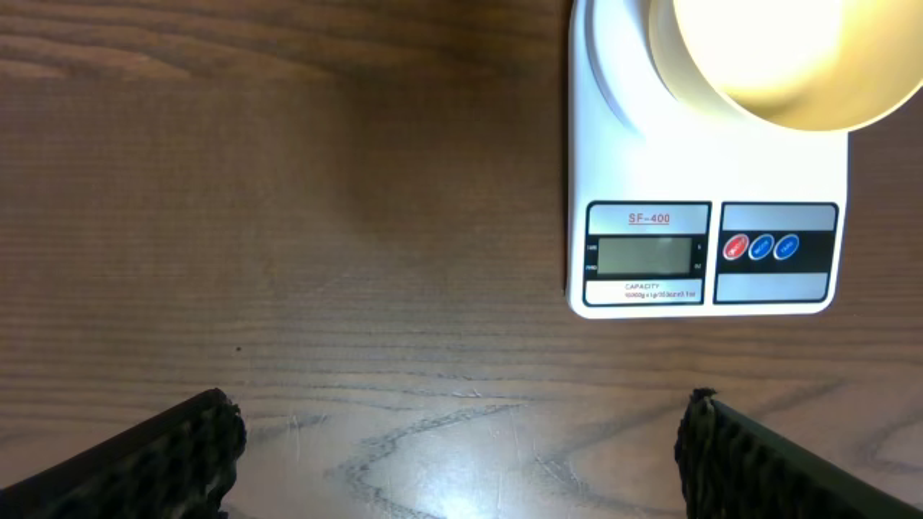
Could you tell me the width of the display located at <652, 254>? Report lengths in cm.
1.9 cm
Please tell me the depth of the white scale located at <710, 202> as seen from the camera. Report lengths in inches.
9.6 in
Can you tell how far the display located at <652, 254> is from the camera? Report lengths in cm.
24.5 cm
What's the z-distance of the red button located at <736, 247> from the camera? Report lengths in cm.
24.9 cm
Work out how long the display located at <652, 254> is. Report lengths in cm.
5.0 cm
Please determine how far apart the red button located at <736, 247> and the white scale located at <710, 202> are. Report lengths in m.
0.029 m
